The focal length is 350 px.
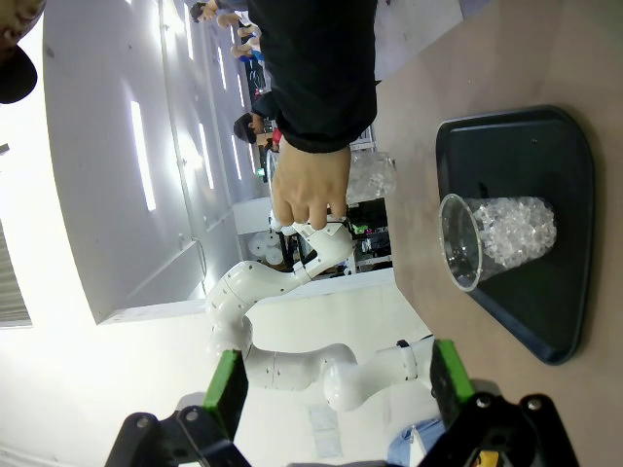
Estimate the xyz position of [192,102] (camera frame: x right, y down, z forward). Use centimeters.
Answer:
(-176.1, -209.1, 461.6)

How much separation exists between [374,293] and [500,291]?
1548mm

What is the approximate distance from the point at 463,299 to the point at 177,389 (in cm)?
211.1

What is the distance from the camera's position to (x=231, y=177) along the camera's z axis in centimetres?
625.2

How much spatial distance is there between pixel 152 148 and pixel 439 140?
3485 mm

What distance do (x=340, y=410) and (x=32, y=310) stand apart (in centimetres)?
241.0

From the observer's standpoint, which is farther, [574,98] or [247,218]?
[247,218]

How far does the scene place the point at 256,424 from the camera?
2143 millimetres

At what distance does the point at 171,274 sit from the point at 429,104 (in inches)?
134.83

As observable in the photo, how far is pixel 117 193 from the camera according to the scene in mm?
2558

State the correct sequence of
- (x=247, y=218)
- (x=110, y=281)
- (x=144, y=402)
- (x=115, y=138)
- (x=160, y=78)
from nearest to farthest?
(x=144, y=402), (x=110, y=281), (x=115, y=138), (x=160, y=78), (x=247, y=218)

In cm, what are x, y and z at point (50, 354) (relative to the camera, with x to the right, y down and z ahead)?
(-199.4, 83.3, 202.9)

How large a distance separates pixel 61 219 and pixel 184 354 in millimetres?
1180

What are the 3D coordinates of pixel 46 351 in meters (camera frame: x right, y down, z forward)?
(-2.031, 0.814, 2.023)

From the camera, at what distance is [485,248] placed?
0.279m

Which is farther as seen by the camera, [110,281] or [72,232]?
[110,281]

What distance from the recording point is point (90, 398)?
2106mm

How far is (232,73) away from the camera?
268.93 inches

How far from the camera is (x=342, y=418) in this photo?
7.055ft

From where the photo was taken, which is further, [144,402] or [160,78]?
[160,78]

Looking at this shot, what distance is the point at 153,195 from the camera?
3.239 meters

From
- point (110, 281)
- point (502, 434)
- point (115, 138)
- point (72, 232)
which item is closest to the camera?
point (502, 434)

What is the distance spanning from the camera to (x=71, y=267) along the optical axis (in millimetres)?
1886
